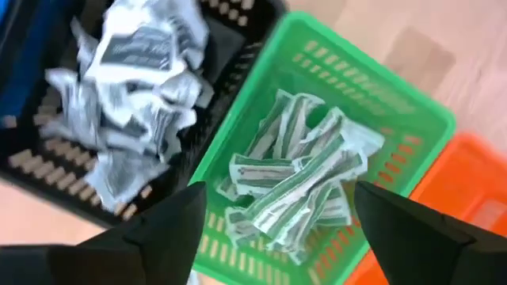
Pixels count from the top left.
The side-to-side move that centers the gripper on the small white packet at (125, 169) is 93 mm left.
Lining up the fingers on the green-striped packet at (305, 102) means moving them 21 mm right and 25 mm up.
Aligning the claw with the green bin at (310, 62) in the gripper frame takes 25 mm right and 49 mm up.
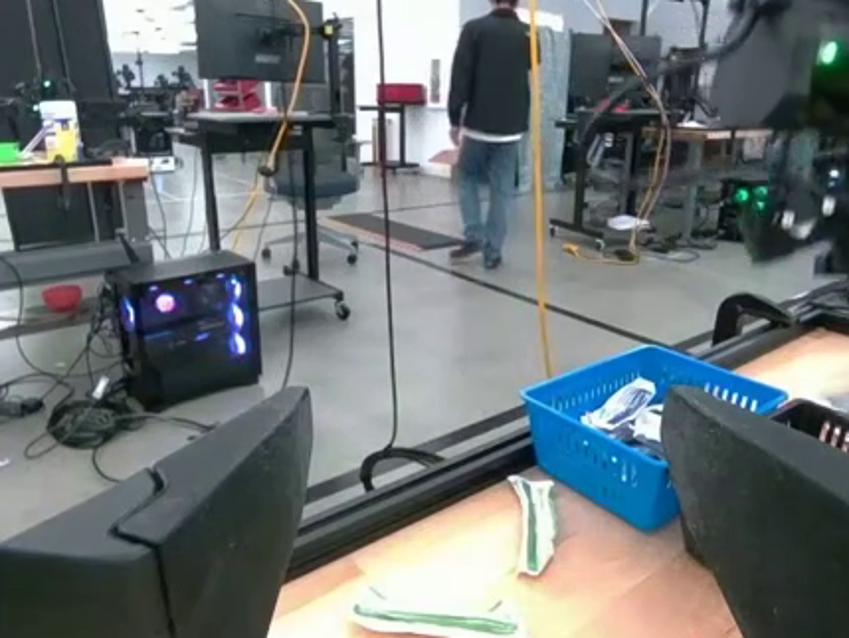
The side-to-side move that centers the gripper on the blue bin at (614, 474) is 99 mm right.
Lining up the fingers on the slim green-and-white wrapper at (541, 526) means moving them 56 mm right and 196 mm down.
